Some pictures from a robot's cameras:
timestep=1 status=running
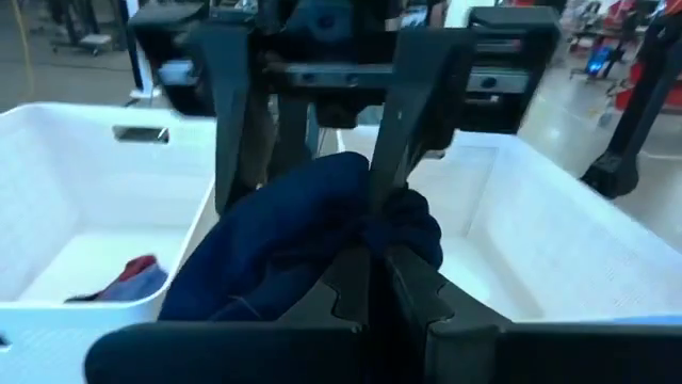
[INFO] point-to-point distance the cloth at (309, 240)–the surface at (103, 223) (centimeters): 62
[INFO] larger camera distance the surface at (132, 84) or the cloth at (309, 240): surface at (132, 84)
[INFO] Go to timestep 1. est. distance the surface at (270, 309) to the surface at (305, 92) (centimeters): 11
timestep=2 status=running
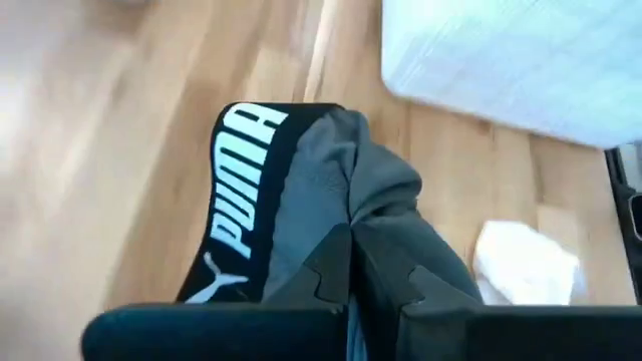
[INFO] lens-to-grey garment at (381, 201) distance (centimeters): 11
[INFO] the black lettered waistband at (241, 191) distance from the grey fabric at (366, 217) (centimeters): 6
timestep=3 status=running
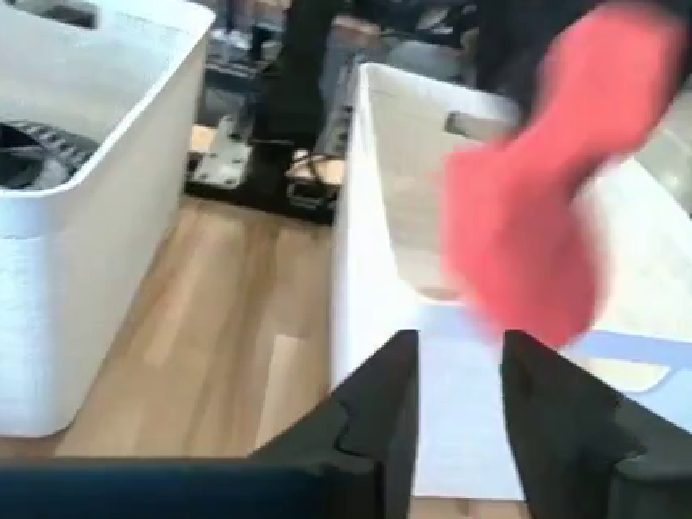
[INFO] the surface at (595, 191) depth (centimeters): 56
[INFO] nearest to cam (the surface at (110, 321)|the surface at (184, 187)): surface at (110, 321)
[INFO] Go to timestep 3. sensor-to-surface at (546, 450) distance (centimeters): 8
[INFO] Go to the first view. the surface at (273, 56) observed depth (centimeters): 16
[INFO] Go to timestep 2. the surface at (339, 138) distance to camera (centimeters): 12
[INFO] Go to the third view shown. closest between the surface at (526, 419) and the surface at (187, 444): surface at (526, 419)
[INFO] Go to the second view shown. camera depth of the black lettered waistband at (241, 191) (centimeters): 14
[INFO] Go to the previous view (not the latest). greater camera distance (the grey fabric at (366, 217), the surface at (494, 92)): surface at (494, 92)
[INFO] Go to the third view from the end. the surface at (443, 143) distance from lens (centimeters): 16
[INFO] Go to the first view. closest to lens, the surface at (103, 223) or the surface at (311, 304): surface at (311, 304)
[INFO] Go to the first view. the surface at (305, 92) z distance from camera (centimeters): 17
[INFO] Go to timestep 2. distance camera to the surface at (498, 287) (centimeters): 24
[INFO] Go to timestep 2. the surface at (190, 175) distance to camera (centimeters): 22
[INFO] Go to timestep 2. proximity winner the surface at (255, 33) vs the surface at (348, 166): surface at (348, 166)
